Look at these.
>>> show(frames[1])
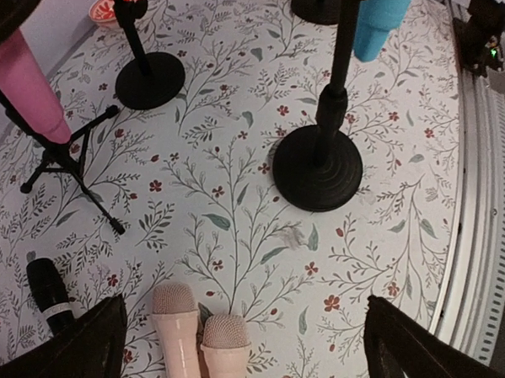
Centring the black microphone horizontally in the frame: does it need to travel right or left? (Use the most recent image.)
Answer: right
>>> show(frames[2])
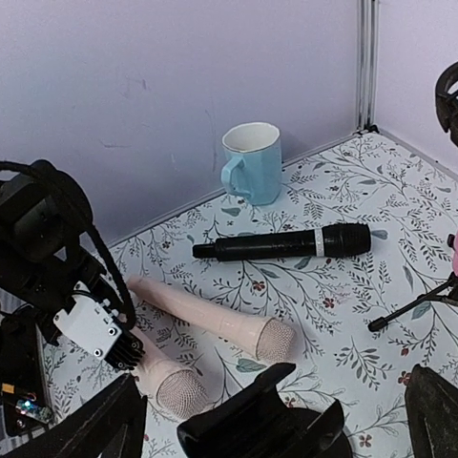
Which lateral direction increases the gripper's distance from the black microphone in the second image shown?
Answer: left
